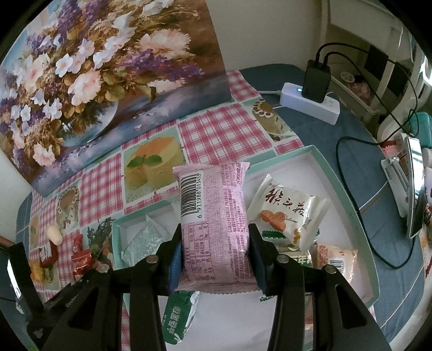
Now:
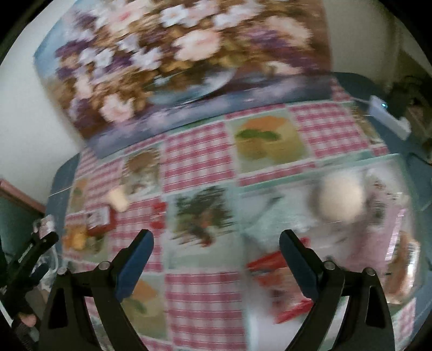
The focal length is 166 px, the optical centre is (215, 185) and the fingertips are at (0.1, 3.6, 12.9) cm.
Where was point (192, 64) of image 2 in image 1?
[84, 107]
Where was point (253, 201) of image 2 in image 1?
[133, 229]
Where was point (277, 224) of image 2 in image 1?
[141, 252]
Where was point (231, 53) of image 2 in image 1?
[112, 87]
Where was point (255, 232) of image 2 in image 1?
[128, 259]
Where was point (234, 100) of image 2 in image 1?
[127, 130]
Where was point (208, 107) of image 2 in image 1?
[107, 141]
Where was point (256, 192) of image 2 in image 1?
[133, 222]
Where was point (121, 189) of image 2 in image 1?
[55, 226]
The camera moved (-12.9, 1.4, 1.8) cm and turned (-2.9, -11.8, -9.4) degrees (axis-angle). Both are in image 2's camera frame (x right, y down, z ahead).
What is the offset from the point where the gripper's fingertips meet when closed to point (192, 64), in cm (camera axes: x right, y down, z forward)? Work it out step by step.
In image 1: (84, 107)
Lens distortion: too large to triangulate
Estimated depth ≈ 22.6 cm
Right of the camera ≈ -3.9 cm
Down from the camera ≈ -20.5 cm
Offset = (right, down, depth) − fingertips = (-3.9, -20.5, 22.6) − (0.1, 3.6, 12.9) = (-4.0, -24.1, 9.7) cm
Would closing now pinch that exact spot? no
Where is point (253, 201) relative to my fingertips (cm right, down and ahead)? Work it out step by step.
In image 1: (133, 229)
Lens distortion: too large to triangulate
Estimated depth ≈ 20.9 cm
Right of the camera = (x − centre x) × depth / focal length = (253 − 215) × 20.9 / 166 = 4.8 cm
Down from the camera = (y − centre y) × depth / focal length = (201 − 185) × 20.9 / 166 = 2.0 cm
Offset = (right, down, depth) − fingertips = (4.8, 2.0, 20.9) − (0.1, 3.6, 12.9) = (4.7, -1.6, 8.0) cm
Would closing now pinch that exact spot? no
